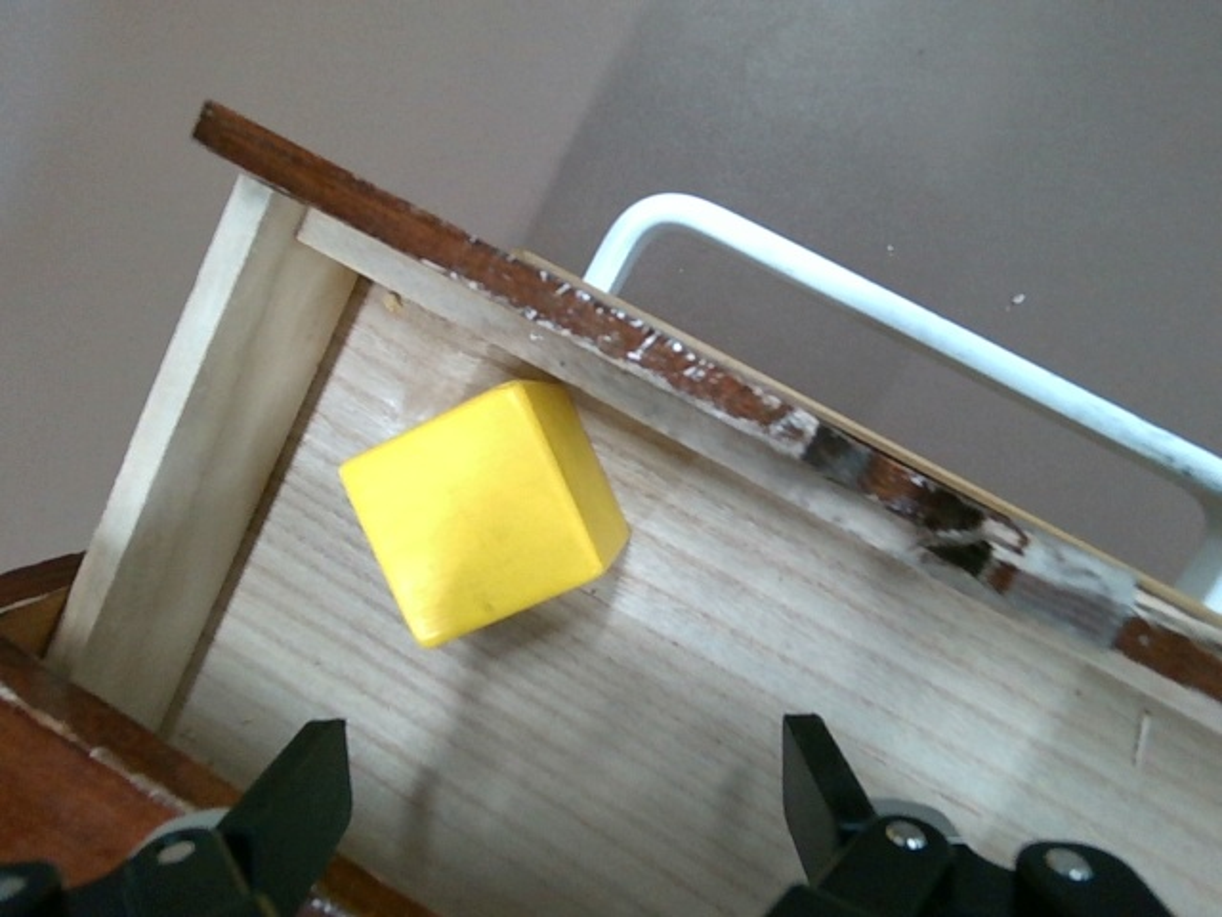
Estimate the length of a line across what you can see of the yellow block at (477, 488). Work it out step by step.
Actual span ≈ 4.7 cm
Endpoints: (444, 415), (531, 605)
Span in the image = √((531 - 444)² + (605 - 415)²) = 209 px
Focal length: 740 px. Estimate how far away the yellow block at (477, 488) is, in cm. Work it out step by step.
Distance from the camera = focal length × actual span / span in the image = 740 × 4.7 / 209 = 16.6 cm
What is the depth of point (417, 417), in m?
0.219
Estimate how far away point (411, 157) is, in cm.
32.2
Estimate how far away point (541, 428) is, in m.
0.163
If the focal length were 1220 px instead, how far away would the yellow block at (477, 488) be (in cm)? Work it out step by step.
Distance from the camera = focal length × actual span / span in the image = 1220 × 4.7 / 209 = 27.4 cm
